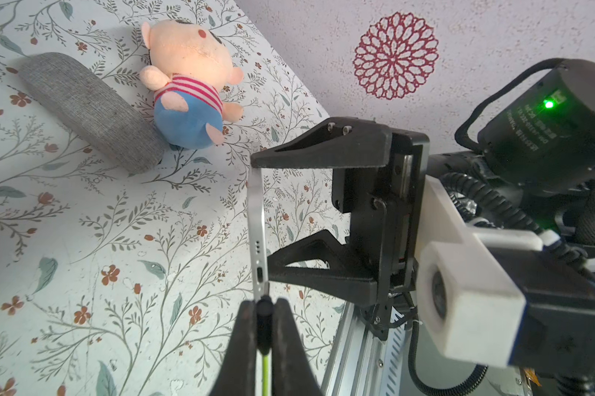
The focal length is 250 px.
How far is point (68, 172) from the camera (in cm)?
25.3
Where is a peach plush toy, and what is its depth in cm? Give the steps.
Pixel: (192, 69)
Opposite edges: (190, 148), (191, 23)
Apparent span = sqrt((191 - 190)^2 + (148 - 23)^2) = 125 px
Real span: about 15.5 cm
Depth = focal length * real span / apparent span = 250 * 15.5 / 125 = 31.0 cm
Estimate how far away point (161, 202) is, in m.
0.29
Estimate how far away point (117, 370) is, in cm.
21.2
